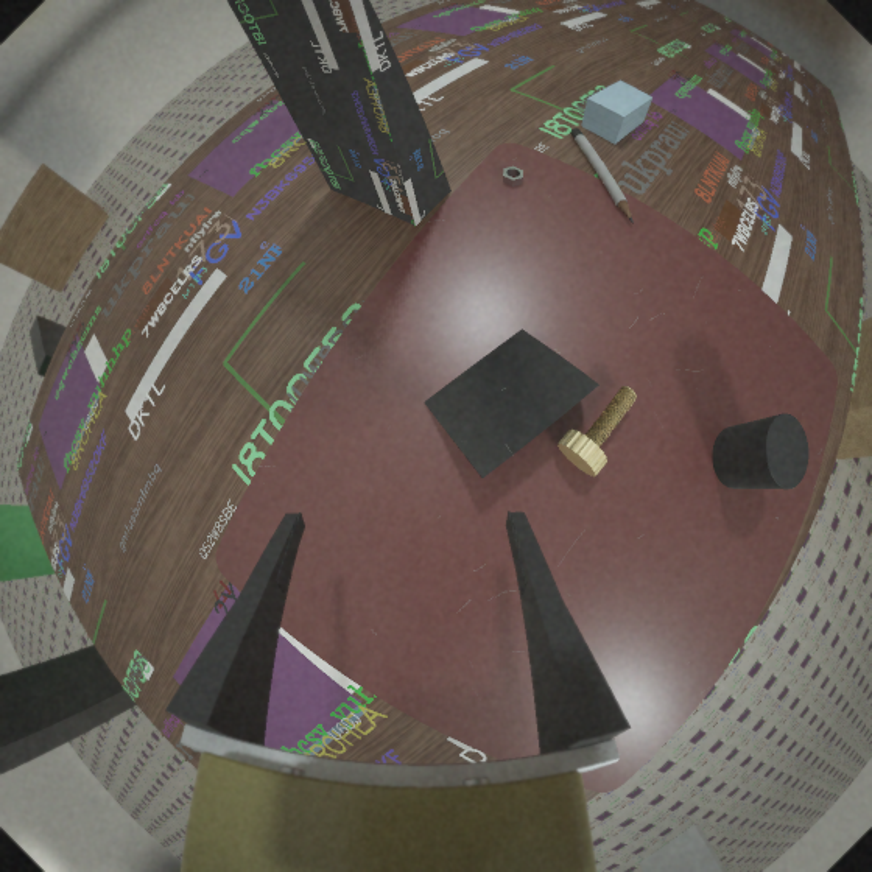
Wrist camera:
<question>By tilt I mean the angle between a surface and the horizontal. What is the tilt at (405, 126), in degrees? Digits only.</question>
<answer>90</answer>
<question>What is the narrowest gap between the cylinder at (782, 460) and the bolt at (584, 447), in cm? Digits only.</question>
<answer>6</answer>
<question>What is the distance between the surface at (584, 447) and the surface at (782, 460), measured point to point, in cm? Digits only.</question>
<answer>10</answer>
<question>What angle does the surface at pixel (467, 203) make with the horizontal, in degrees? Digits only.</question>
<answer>0</answer>
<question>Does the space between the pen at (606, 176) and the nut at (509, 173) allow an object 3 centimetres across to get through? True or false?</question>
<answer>True.</answer>
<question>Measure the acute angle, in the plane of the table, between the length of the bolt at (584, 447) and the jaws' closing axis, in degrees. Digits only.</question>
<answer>47</answer>
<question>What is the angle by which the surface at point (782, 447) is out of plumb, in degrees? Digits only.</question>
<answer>90</answer>
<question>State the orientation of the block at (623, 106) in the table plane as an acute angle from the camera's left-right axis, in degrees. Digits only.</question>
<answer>48</answer>
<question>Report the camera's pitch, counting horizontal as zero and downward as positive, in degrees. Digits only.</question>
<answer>81</answer>
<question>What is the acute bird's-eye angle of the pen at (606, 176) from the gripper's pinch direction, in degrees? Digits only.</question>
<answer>79</answer>
